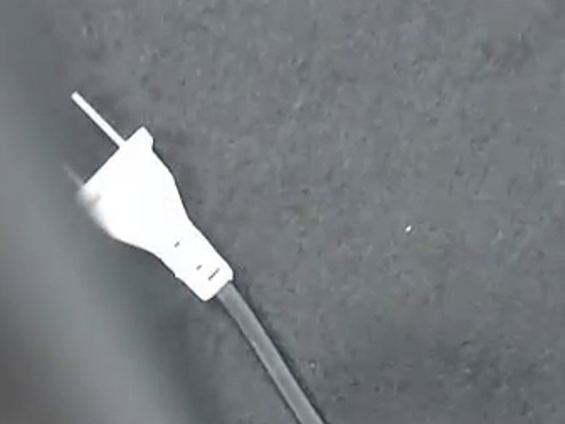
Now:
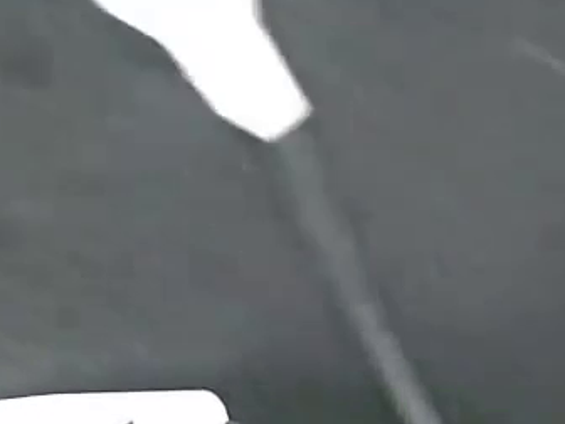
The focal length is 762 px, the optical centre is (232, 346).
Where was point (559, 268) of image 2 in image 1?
[451, 370]
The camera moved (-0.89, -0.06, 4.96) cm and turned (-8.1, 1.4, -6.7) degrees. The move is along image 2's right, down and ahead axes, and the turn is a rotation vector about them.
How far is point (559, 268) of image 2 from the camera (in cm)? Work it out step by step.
In image 1: (451, 370)
Lens distortion: small
With the camera's turn undone = (451, 370) rotated by (8.1, -1.4, 6.7) degrees = (434, 287)
Parallax in x = 434 − 559 = -125 px
Pixels from centre = 434 − 232 = 202 px
Depth = (focal length × move right − pixels from centre × move ahead) / parallax = (762 × (-0.89) − 202 × 4.96) / (-125) = (-678.18 − 1001.92) / (-125) = -1680.1 / (-125) = 13.4 cm
